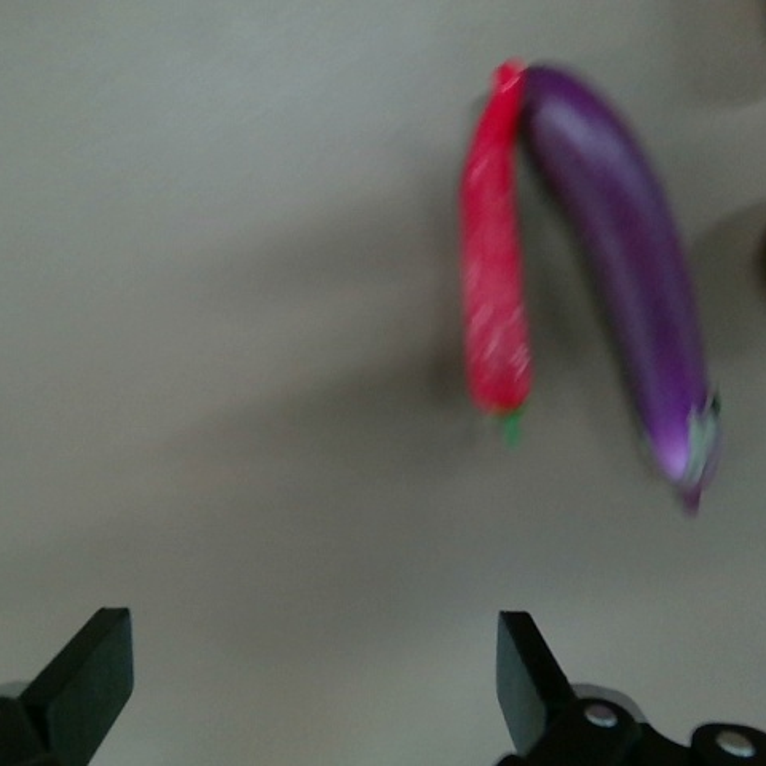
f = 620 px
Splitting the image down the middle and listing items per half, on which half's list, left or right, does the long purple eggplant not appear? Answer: left
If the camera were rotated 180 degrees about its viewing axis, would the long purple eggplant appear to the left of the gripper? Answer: yes
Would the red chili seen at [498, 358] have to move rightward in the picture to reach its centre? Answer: no
